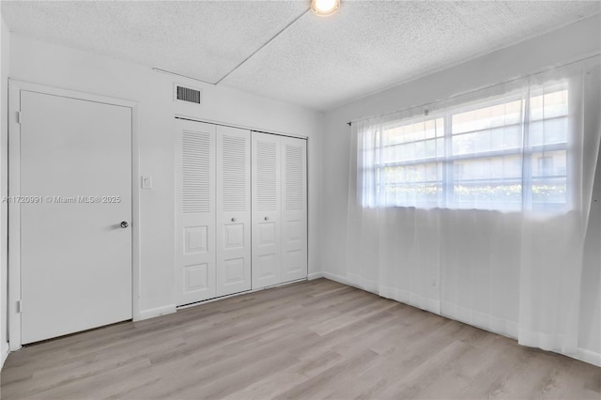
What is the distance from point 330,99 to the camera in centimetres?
404

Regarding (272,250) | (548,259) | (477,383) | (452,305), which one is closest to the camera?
(477,383)

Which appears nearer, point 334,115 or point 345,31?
point 345,31

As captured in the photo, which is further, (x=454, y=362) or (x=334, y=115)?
(x=334, y=115)

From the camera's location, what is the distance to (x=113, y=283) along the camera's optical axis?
287 centimetres

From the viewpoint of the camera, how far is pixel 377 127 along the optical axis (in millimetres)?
3691

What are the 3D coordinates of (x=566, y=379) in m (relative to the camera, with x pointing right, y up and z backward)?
(1.85, -1.25, -2.00)

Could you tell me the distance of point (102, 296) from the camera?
2.82m

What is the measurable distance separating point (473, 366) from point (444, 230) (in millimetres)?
1305

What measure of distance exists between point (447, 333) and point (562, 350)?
81cm

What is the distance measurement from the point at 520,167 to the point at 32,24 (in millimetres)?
4243

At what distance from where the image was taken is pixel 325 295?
12.3 feet

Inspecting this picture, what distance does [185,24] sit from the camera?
232cm

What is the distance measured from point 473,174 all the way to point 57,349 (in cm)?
403

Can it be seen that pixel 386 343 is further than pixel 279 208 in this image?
No

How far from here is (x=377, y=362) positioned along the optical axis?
87.3 inches

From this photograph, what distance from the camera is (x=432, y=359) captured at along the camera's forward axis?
227 centimetres

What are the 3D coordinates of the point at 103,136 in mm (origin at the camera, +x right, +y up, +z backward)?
(-1921, 619, -2820)

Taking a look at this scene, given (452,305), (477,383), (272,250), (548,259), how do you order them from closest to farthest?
(477,383)
(548,259)
(452,305)
(272,250)

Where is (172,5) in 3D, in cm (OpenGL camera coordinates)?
(-93, 141, -209)

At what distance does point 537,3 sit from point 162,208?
12.2ft

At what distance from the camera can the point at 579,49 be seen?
2.26 meters

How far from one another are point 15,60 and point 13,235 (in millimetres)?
1476
